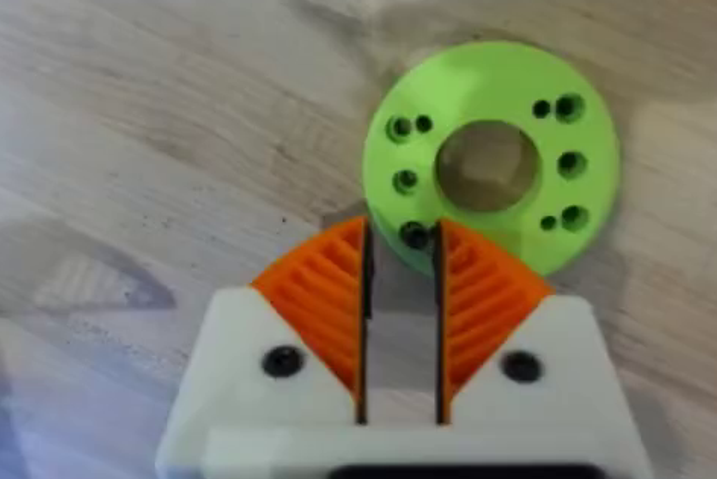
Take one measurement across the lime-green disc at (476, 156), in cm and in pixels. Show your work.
Physical size ≈ 9.0 cm
Edge pixels: (363, 155), (620, 159)
Apparent size = √((620 − 363)² + (159 − 155)²) = 257 px
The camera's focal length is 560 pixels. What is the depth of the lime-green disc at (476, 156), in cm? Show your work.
Distance = focal length × physical size ÷ apparent size = 560 × 9.0 ÷ 257 = 19.6 cm
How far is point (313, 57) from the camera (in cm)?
21.5
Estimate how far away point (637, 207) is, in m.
0.21
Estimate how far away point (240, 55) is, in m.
0.22
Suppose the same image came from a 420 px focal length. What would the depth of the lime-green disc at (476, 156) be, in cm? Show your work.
Distance = focal length × physical size ÷ apparent size = 420 × 9.0 ÷ 257 = 14.7 cm
